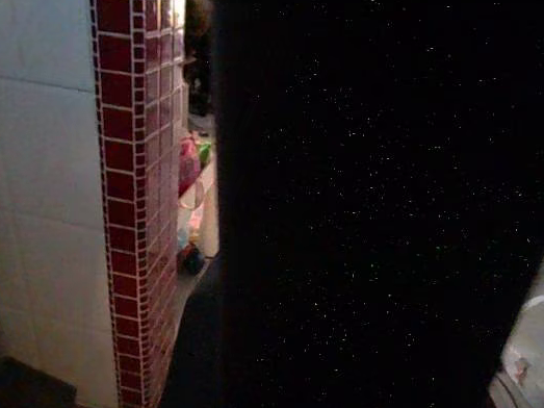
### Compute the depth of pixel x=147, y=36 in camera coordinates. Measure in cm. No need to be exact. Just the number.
53

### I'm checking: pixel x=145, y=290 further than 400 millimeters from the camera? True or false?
True.

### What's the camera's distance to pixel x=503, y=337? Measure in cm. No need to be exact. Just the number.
6

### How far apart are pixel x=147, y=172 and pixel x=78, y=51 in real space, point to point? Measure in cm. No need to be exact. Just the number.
19

